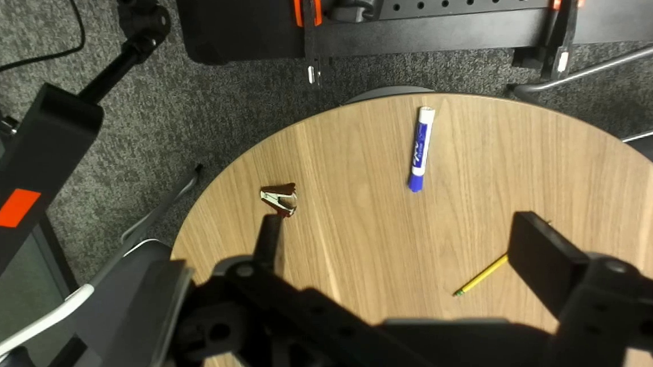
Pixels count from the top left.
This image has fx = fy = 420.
camera-to-spot at (161, 155) distance - 157.7 cm.
distance camera to the black perforated bench @ (444, 25) - 47.2 cm.
closer one (the spot at (369, 170), the spot at (52, 48)) - The spot at (369, 170).
